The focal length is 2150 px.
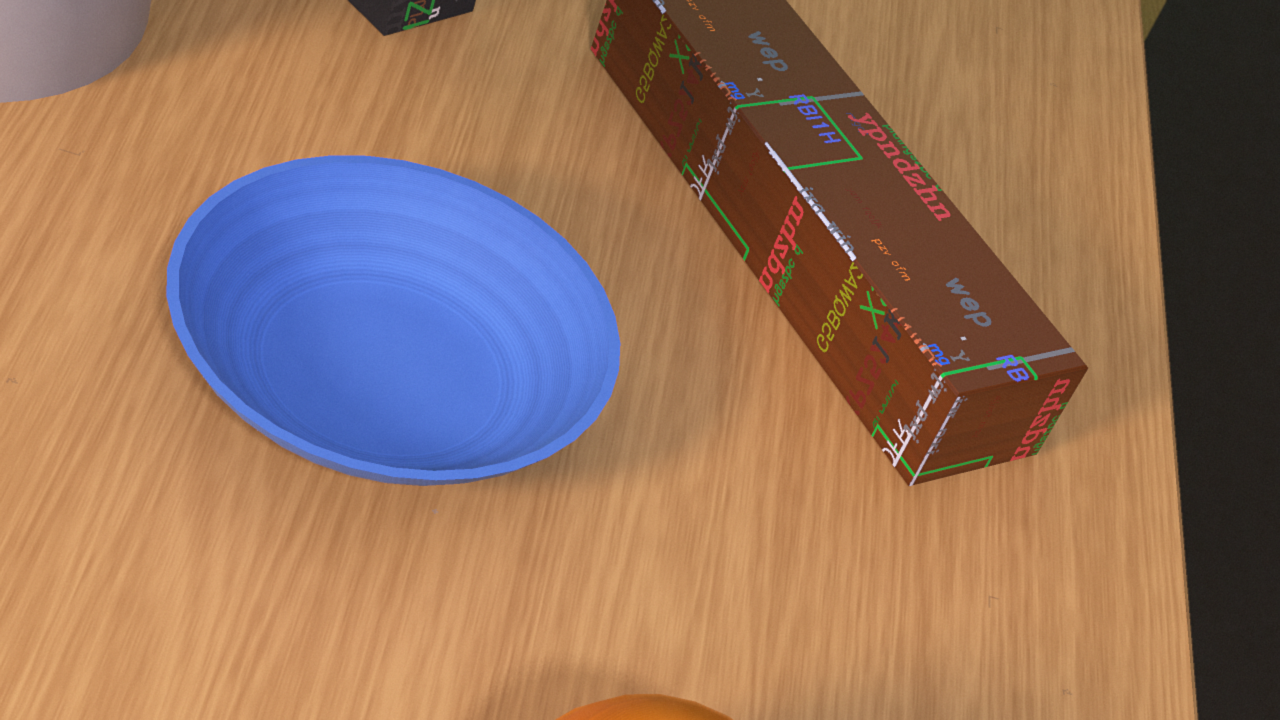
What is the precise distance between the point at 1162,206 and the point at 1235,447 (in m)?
0.337

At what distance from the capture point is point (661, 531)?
0.561 meters

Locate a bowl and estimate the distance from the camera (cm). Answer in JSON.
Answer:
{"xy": [392, 319], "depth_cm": 58.3}

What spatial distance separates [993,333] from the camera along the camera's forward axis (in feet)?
1.958

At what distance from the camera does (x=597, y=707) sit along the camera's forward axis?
44.4 centimetres

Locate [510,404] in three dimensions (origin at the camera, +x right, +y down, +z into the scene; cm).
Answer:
(-3.4, 1.2, 57.1)

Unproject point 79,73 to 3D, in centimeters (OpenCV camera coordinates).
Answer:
(-16.1, -8.2, 61.7)

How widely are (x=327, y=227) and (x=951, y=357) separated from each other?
0.174 m

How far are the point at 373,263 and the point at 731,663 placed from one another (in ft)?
0.498

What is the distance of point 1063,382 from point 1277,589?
0.681 meters

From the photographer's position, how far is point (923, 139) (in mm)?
722

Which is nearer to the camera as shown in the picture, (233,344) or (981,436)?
(233,344)

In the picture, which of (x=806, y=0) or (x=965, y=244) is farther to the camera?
(x=806, y=0)

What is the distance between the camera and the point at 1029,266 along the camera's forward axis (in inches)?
27.10

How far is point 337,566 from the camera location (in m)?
0.523

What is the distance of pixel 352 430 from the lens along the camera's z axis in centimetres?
55.0

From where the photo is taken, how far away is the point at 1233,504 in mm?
1323
